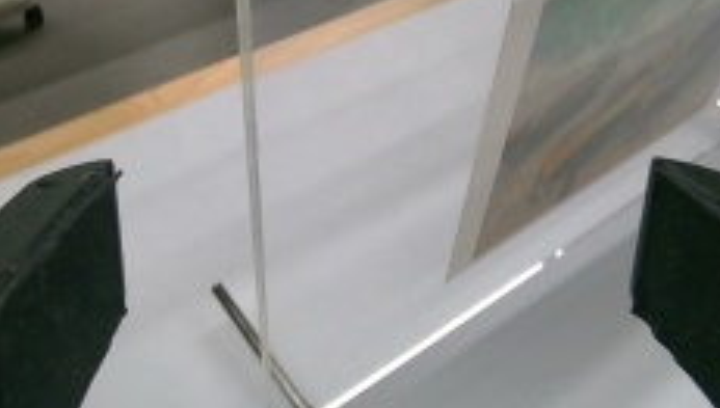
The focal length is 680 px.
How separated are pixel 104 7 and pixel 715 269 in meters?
1.918

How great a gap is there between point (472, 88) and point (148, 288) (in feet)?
0.616

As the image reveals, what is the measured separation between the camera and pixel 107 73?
5.056 ft

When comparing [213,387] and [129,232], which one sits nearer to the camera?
[213,387]

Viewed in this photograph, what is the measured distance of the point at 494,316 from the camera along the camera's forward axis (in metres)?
0.311

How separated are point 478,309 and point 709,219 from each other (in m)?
0.230

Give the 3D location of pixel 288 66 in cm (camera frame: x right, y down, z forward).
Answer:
(-1.8, -3.5, 16.8)

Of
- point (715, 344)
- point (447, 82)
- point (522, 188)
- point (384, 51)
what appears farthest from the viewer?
point (522, 188)

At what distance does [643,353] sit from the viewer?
11.73 inches

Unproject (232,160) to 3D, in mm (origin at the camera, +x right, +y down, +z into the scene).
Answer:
(-75, -26, 388)

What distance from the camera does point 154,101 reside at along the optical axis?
463 millimetres

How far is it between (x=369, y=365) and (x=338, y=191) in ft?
0.341

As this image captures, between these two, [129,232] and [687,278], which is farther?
[129,232]

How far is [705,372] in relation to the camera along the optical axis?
0.091 meters

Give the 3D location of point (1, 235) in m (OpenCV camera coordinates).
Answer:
(-0.040, 0.004, 0.073)

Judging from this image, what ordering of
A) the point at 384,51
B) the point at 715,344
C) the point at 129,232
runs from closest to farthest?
the point at 715,344 → the point at 384,51 → the point at 129,232

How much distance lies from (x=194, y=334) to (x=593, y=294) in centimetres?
18.2

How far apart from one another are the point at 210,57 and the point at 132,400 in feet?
4.617

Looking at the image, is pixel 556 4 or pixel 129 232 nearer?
pixel 556 4

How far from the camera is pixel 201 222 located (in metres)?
0.352

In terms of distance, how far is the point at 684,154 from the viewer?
0.392 m

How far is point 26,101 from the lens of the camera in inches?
57.43

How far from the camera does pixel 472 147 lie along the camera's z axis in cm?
23.8
